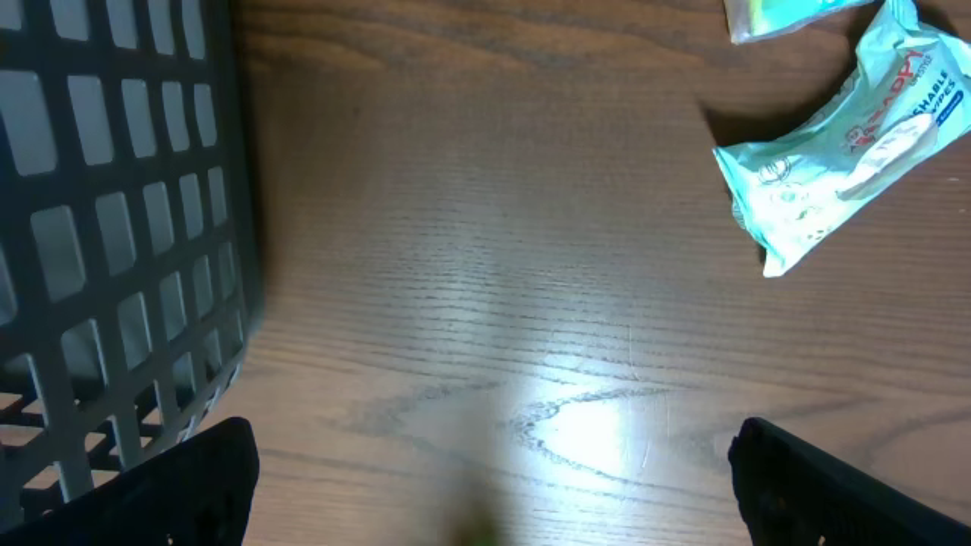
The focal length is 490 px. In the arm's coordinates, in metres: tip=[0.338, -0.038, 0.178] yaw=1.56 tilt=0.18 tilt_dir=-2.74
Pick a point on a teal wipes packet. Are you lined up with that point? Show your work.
Teal wipes packet: at (804, 179)
Where the gripper would land: (512, 237)
Offset right in the image ≈ 0.130 m
Offset up in the image ≈ 0.037 m
Image right, in the arm's axes = (cos(yaw), sin(yaw)) = (cos(1.56), sin(1.56)) = (0.011, 1.000)
Image up, in the arm's axes = (-sin(yaw), cos(yaw)) = (-1.000, 0.011)
Move = offset right * image right + offset up * image up = 0.130 * (0.011, 1.000) + 0.037 * (-1.000, 0.011) = (-0.036, 0.130) m
Target = tip + move = (0.338, -0.038) + (-0.036, 0.130) = (0.302, 0.092) m
Length of the move = sqrt((-0.036)^2 + 0.130^2) = 0.135 m
Lined up (within 0.02 m)? 0.135 >= 0.02, so no
